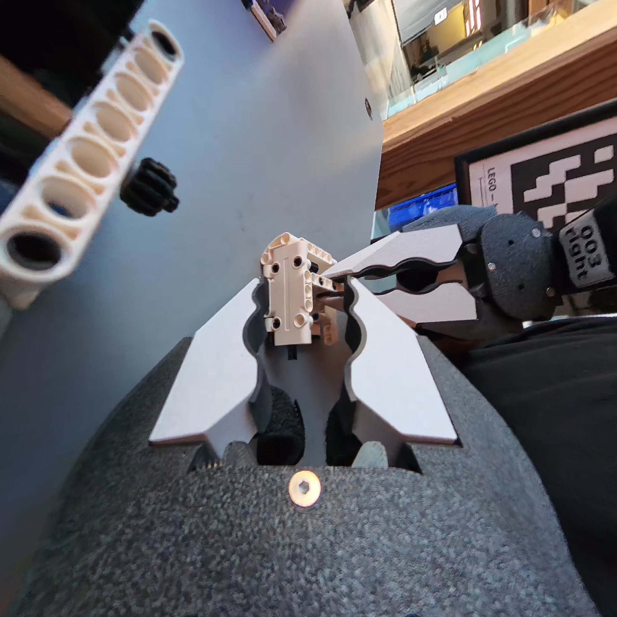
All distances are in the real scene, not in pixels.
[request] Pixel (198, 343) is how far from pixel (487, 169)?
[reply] Somewhere around 25.8in.
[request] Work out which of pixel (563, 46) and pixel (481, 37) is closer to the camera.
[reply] Pixel (563, 46) is closer to the camera.
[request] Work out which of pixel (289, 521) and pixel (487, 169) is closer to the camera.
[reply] Should be pixel (289, 521).
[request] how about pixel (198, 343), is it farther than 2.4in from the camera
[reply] yep
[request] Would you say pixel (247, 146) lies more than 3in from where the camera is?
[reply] yep
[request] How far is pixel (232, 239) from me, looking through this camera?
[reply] Roughly 5.6in from the viewpoint.
